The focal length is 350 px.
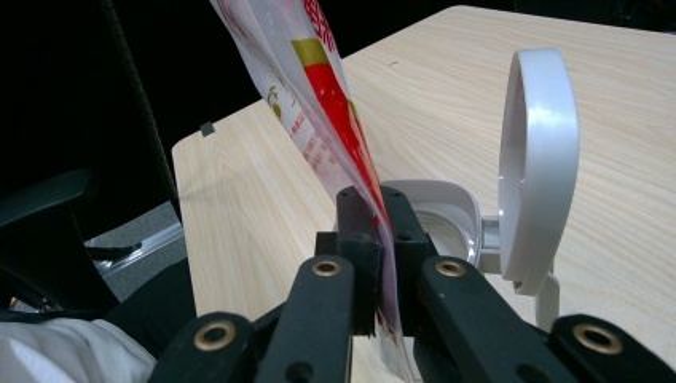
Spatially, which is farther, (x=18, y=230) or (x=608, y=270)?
(x=18, y=230)

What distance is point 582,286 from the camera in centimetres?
22.7

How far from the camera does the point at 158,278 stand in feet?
1.534

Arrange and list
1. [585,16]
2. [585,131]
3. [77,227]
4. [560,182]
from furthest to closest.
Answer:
[585,16], [77,227], [585,131], [560,182]

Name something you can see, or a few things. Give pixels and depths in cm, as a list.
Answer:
- packet (335, 112): 8.3 cm
- container (434, 216): 19.4 cm

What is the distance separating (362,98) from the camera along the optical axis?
19.83 inches

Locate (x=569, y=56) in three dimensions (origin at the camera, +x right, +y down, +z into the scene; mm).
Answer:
(287, -166, 424)

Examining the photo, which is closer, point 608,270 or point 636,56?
point 608,270

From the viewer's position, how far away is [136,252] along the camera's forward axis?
1372 mm

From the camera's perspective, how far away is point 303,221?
0.352 meters

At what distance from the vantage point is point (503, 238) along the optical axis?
0.494 ft

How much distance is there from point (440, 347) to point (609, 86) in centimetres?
42.3

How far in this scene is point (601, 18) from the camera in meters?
1.271

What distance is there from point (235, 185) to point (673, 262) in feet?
1.342

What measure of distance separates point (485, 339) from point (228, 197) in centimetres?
40.1

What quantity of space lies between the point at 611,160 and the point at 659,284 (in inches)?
4.75

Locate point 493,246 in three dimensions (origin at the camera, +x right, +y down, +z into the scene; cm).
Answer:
(7.1, 2.5, 15.7)

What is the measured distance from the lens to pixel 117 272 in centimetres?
132.7
